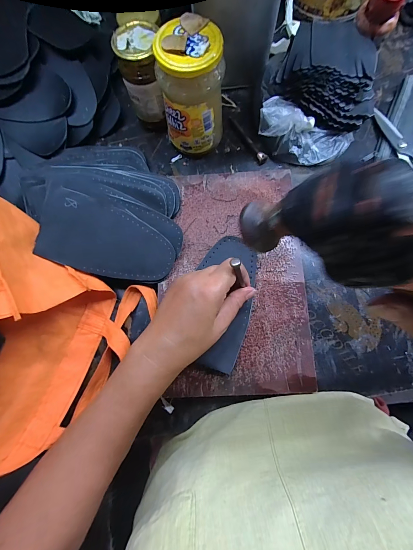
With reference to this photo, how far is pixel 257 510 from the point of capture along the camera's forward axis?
17.3 centimetres

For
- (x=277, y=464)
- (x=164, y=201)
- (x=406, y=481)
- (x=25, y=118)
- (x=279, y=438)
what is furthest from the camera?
(x=25, y=118)

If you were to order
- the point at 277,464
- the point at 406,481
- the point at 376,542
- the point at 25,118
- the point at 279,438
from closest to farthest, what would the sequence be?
1. the point at 376,542
2. the point at 406,481
3. the point at 277,464
4. the point at 279,438
5. the point at 25,118

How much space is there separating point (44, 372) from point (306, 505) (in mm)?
287

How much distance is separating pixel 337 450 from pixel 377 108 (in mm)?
465

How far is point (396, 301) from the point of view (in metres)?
0.140

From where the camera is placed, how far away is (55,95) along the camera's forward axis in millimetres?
380

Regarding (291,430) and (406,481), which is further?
(291,430)

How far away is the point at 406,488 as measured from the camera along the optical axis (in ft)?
0.547

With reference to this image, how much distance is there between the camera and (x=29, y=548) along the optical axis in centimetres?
19.9

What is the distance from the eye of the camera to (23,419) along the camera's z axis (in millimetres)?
287

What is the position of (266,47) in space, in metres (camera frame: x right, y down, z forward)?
(0.083, -0.315, 0.363)

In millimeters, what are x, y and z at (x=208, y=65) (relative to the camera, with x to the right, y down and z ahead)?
(2, -217, 271)

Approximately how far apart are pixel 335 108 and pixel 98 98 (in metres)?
0.335

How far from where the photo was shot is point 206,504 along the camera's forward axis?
0.176 m

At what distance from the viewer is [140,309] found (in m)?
0.348

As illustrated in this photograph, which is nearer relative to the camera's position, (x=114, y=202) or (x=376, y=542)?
(x=376, y=542)

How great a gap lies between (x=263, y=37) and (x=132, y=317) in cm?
41.2

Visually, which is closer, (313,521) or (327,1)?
(313,521)

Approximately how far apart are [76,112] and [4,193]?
0.160 m

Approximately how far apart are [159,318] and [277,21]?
1.322 ft

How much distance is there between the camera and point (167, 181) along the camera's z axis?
34.0 centimetres

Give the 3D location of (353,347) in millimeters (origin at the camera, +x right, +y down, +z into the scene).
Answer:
(180, 89, 323)
